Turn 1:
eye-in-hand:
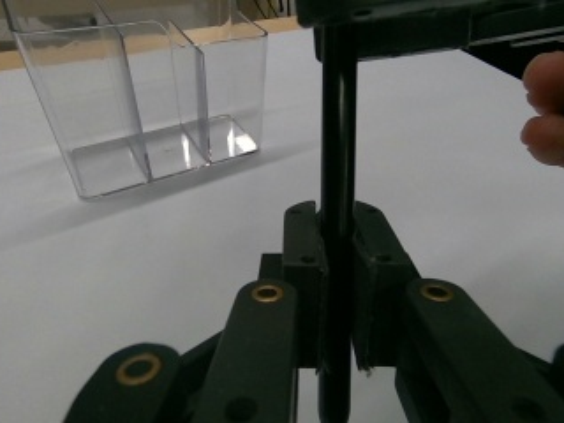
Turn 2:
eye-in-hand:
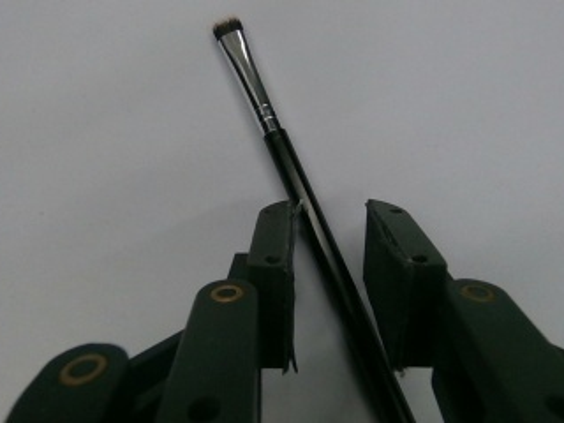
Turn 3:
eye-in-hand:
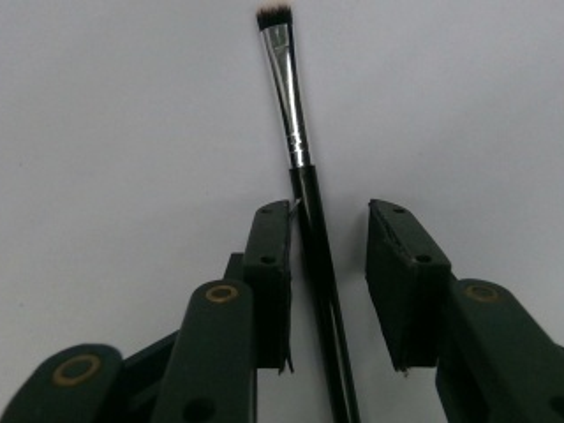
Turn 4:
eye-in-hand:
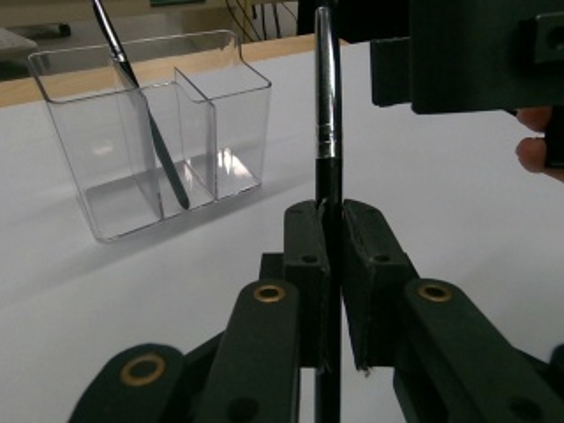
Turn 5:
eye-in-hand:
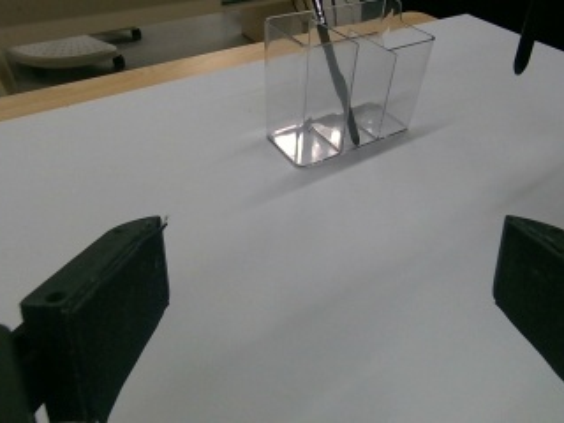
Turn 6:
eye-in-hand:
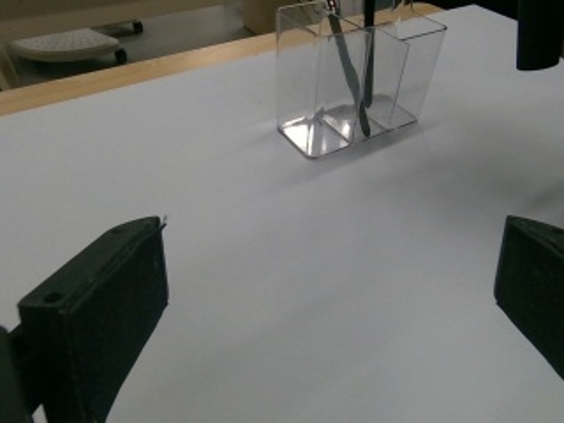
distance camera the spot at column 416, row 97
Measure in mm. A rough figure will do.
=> 336 mm
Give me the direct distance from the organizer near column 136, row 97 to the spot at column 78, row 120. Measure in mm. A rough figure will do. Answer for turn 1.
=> 32 mm
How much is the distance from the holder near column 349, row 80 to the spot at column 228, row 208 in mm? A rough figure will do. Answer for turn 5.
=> 130 mm
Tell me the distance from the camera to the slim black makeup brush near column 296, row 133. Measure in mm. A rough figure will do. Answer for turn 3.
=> 110 mm
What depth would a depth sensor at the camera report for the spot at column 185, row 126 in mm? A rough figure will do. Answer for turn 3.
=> 112 mm
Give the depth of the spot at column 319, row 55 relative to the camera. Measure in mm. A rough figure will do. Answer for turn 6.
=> 251 mm
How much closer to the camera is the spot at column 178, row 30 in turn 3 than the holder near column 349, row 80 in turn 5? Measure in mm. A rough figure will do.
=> 167 mm
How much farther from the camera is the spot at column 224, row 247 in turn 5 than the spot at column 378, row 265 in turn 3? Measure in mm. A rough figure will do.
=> 169 mm
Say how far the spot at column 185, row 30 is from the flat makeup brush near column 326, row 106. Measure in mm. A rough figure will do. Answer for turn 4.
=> 2276 mm
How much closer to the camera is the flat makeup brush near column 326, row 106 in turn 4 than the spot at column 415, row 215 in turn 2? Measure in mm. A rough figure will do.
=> 27 mm
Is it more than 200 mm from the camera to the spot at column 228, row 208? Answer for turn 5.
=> Yes
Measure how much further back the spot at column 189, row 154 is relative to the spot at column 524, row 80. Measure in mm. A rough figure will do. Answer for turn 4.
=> 172 mm
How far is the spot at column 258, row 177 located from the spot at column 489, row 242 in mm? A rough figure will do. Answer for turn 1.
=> 157 mm
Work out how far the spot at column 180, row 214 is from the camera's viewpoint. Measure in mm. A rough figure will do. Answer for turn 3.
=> 112 mm
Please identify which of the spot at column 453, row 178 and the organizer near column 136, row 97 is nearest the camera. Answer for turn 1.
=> The organizer near column 136, row 97
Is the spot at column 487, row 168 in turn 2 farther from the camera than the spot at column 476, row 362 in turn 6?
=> No
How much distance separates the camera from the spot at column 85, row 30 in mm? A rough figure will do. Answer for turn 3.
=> 114 mm
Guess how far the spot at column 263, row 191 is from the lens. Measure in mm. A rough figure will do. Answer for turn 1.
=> 257 mm
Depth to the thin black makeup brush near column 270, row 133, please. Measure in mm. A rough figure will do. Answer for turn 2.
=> 121 mm
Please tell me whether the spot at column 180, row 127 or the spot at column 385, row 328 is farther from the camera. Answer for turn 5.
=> The spot at column 180, row 127
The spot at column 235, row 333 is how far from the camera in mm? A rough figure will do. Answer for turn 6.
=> 209 mm
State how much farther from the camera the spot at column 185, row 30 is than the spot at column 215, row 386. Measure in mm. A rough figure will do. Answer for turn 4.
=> 2031 mm
